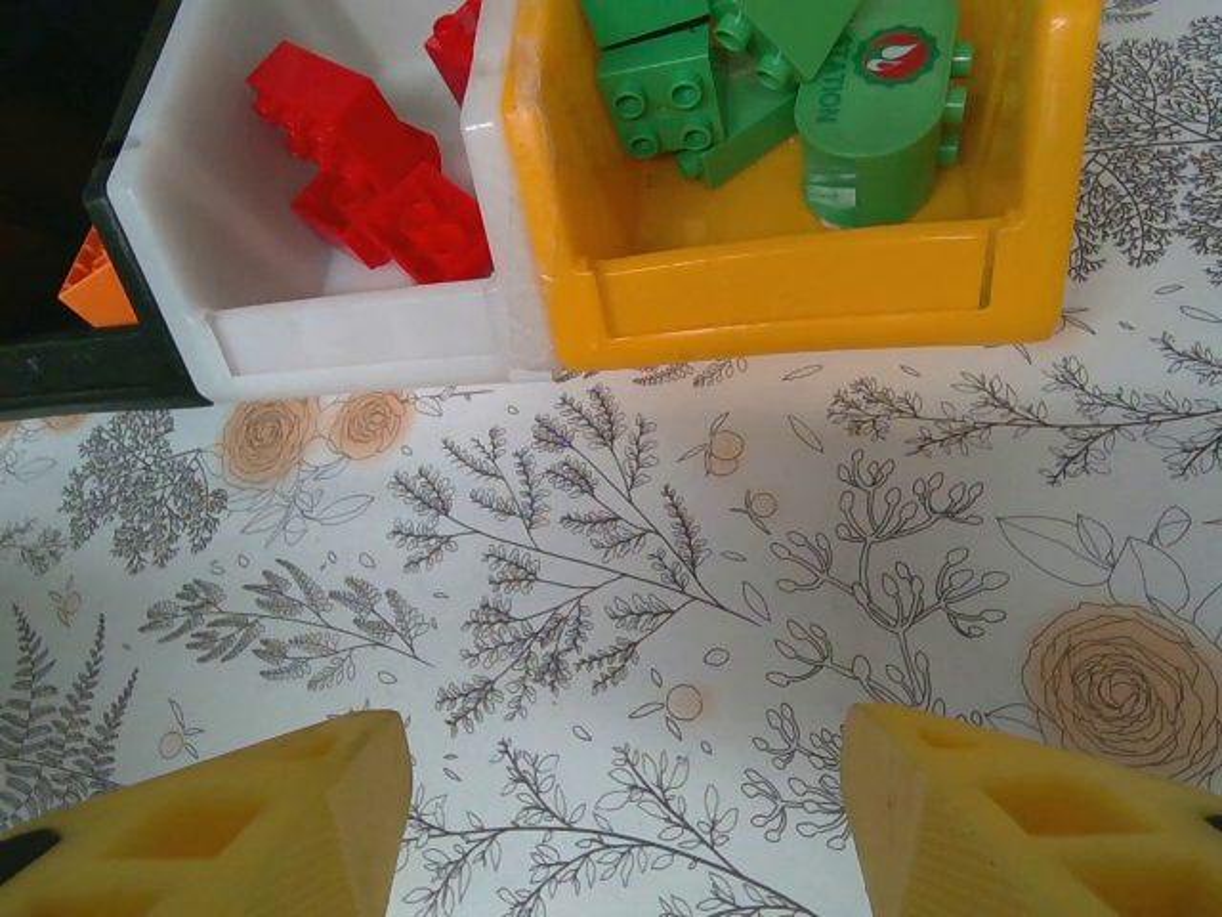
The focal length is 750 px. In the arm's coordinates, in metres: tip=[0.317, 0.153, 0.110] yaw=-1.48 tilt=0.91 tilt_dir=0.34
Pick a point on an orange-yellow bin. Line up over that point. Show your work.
Orange-yellow bin: at (663, 268)
Going straight down, the gripper lands at: (745, 769)
Gap right in the picture ≈ -0.002 m
Gap up in the picture ≈ 0.110 m
Picture right, in the arm's axes = (cos(yaw), sin(yaw)) = (cos(-1.48), sin(-1.48)) = (0.091, -0.996)
Picture up, in the arm's axes = (-sin(yaw), cos(yaw)) = (0.996, 0.091)
Move = gap right × picture right + gap up × picture up = -0.002 × (0.091, -0.996) + 0.110 × (0.996, 0.091) = (0.109, 0.012) m
New position = tip + move = (0.317, 0.153) + (0.109, 0.012) = (0.426, 0.165) m
Length of the move = √(0.109² + 0.012²) = 0.110 m
Lined up already (within 0.02 m)? 0.110 ≥ 0.02, so no
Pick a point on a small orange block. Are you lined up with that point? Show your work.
Small orange block: at (90, 291)
Going straight down, the gripper lands at: (745, 769)
Gap right in the picture ≈ -0.208 m
Gap up in the picture ≈ 0.159 m
Picture right, in the arm's axes = (cos(yaw), sin(yaw)) = (cos(-1.48), sin(-1.48)) = (0.091, -0.996)
Picture up, in the arm's axes = (-sin(yaw), cos(yaw)) = (0.996, 0.091)
Move = gap right × picture right + gap up × picture up = -0.208 × (0.091, -0.996) + 0.159 × (0.996, 0.091) = (0.139, 0.222) m
New position = tip + move = (0.317, 0.153) + (0.139, 0.222) = (0.456, 0.375) m
Length of the move = √(0.139² + 0.222²) = 0.262 m
Lined up (within 0.02 m)? 0.262 ≥ 0.02, so no
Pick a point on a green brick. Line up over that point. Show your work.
Green brick: at (663, 81)
Going straight down, the gripper lands at: (745, 769)
Gap right in the picture ≈ 0.001 m
Gap up in the picture ≈ 0.171 m
Picture right, in the arm's axes = (cos(yaw), sin(yaw)) = (cos(-1.48), sin(-1.48)) = (0.091, -0.996)
Picture up, in the arm's axes = (-sin(yaw), cos(yaw)) = (0.996, 0.091)
Move = gap right × picture right + gap up × picture up = 0.001 × (0.091, -0.996) + 0.171 × (0.996, 0.091) = (0.170, 0.015) m
New position = tip + move = (0.317, 0.153) + (0.170, 0.015) = (0.487, 0.168) m
Length of the move = √(0.170² + 0.015²) = 0.171 m
Lined up already (within 0.02 m)? 0.171 ≥ 0.02, so no
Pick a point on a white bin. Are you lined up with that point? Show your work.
White bin: at (273, 314)
Going straight down, the gripper lands at: (745, 769)
Gap right in the picture ≈ -0.117 m
Gap up in the picture ≈ 0.123 m
Picture right, in the arm's axes = (cos(yaw), sin(yaw)) = (cos(-1.48), sin(-1.48)) = (0.091, -0.996)
Picture up, in the arm's axes = (-sin(yaw), cos(yaw)) = (0.996, 0.091)
Move = gap right × picture right + gap up × picture up = -0.117 × (0.091, -0.996) + 0.123 × (0.996, 0.091) = (0.112, 0.128) m
New position = tip + move = (0.317, 0.153) + (0.112, 0.128) = (0.429, 0.281) m
Length of the move = √(0.112² + 0.128²) = 0.170 m
Lined up (within 0.02 m)? 0.170 ≥ 0.02, so no
